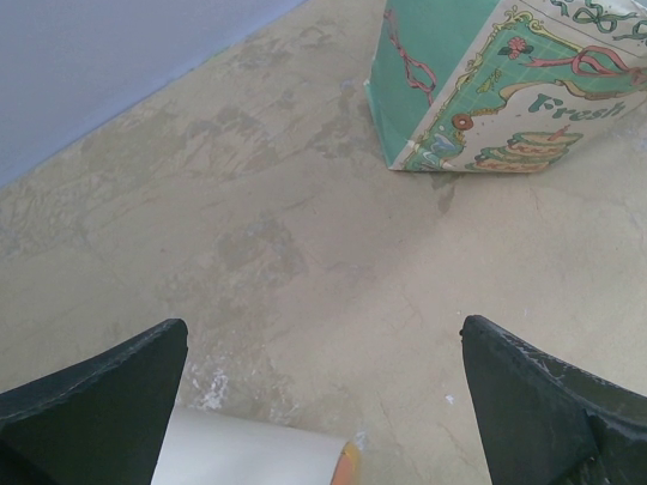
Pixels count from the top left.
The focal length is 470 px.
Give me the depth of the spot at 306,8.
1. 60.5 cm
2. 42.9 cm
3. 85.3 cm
1
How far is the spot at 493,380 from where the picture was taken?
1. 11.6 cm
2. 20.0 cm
1
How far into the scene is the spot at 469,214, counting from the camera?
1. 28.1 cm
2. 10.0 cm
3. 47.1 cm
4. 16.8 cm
3
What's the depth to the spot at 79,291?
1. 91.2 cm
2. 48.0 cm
2
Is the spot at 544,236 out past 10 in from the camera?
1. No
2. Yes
2
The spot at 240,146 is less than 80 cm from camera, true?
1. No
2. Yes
2
